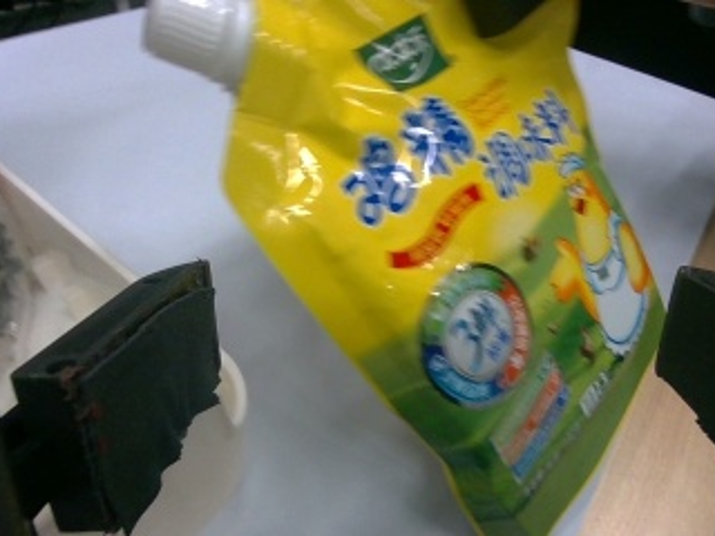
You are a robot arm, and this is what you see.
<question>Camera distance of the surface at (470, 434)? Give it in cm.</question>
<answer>14.0 centimetres</answer>
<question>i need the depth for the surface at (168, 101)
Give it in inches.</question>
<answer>13.8 inches</answer>
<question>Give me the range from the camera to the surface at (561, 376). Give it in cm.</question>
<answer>15.9 centimetres</answer>
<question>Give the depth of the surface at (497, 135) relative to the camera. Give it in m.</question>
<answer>0.157 metres</answer>
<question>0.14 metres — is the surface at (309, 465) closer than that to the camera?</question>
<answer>No</answer>
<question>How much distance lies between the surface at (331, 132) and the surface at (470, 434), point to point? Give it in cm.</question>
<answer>9.5 centimetres</answer>
